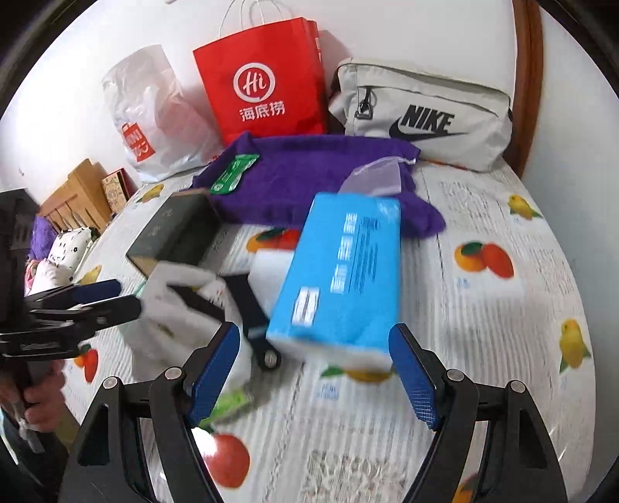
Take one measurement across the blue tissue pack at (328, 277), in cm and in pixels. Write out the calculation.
Physical span ≈ 8.5 cm
Edge pixels: (287, 272), (400, 286)
Apparent span = √((400 - 287)² + (286 - 272)²) = 114 px
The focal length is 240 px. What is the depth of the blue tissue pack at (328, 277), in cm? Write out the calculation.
Depth = focal length · physical span / apparent span = 240 · 8.5 / 114 = 17.9 cm
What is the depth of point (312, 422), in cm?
15.7
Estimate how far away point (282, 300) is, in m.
0.169
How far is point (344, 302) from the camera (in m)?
0.157
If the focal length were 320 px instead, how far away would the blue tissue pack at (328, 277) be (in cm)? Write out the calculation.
Depth = focal length · physical span / apparent span = 320 · 8.5 / 114 = 23.9 cm
